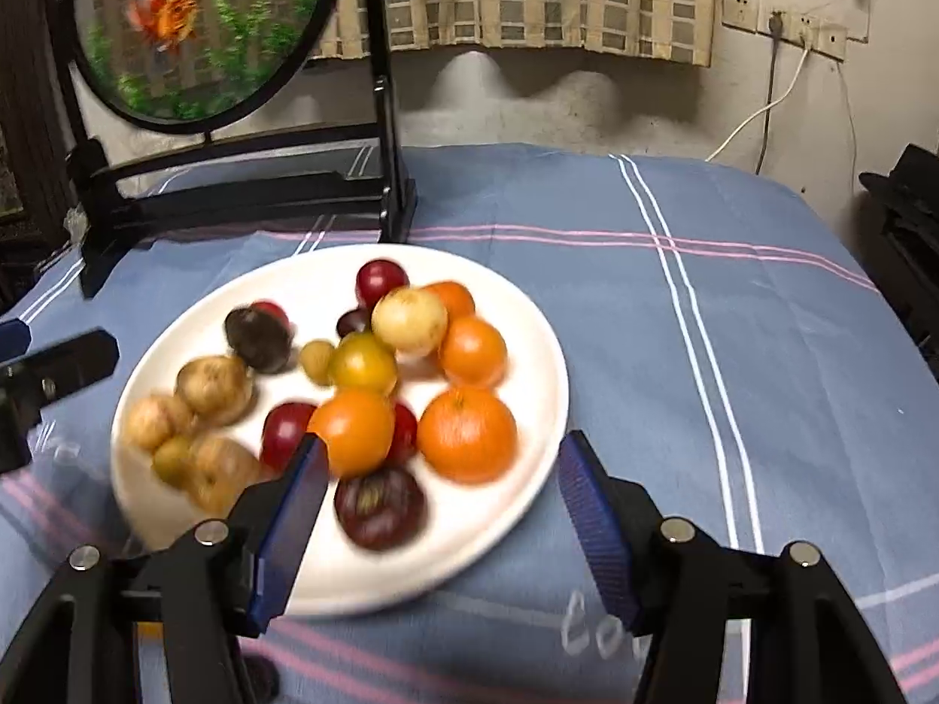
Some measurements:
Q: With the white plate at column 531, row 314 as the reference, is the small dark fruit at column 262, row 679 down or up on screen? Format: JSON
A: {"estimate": "down"}
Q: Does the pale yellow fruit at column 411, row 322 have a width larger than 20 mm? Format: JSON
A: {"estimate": true}
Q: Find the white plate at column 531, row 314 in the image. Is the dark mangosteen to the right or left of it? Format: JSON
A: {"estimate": "left"}
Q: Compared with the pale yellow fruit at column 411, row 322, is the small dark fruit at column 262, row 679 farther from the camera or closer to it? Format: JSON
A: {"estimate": "closer"}
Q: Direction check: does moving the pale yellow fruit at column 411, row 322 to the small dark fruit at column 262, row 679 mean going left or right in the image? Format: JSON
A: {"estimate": "left"}
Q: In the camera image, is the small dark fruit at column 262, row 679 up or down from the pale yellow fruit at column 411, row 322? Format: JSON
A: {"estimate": "down"}
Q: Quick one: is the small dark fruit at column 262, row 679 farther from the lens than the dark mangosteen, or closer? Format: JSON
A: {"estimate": "closer"}
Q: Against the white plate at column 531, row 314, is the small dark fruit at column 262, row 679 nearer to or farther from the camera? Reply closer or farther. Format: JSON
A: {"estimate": "closer"}
